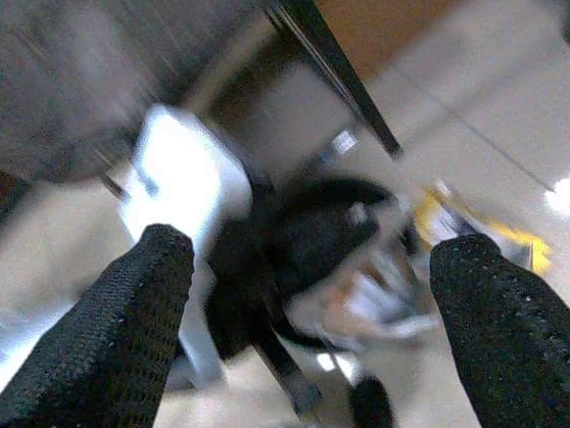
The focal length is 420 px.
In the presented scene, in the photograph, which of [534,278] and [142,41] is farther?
[142,41]

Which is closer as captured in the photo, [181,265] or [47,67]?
[181,265]

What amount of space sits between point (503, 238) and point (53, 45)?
91.6 cm

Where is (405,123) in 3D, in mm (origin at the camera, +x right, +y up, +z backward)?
(246, 188, -844)

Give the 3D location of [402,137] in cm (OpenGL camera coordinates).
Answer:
(24.0, 15.7, -83.7)

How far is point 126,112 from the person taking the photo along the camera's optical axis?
2.061ft

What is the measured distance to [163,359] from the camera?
0.083 m

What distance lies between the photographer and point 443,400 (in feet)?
2.185

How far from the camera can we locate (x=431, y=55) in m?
0.865

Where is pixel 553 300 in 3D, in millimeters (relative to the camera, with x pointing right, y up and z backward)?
(44, -14, -67)

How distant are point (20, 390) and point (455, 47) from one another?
95.4 cm

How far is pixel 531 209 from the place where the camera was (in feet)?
2.257

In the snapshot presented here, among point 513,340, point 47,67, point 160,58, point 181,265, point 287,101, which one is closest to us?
point 513,340

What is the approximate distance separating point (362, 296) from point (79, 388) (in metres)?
0.618

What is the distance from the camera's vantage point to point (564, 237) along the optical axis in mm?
654

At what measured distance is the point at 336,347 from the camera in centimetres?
56.4

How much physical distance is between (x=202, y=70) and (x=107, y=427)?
0.618 metres

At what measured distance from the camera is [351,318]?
618mm

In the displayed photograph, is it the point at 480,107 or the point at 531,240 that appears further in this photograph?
the point at 480,107

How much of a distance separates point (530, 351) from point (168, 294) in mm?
66

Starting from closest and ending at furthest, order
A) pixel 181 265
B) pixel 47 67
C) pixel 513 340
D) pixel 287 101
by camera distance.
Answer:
pixel 513 340, pixel 181 265, pixel 47 67, pixel 287 101

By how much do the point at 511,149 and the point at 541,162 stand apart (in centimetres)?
5.4

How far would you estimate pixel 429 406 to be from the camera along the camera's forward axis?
673mm
